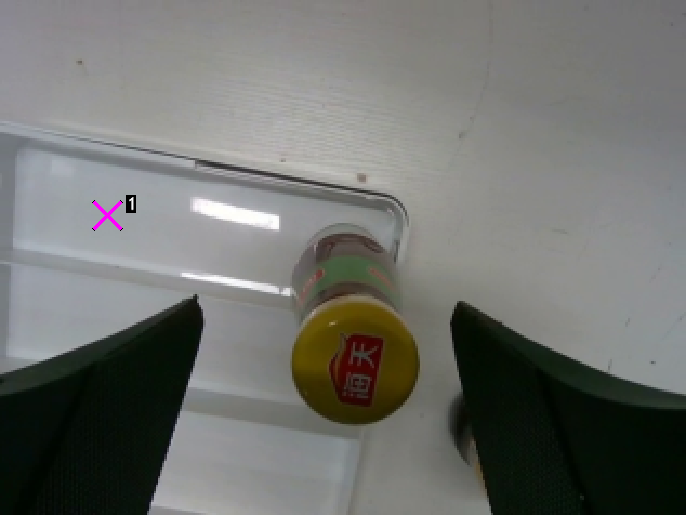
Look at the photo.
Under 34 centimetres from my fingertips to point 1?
yes
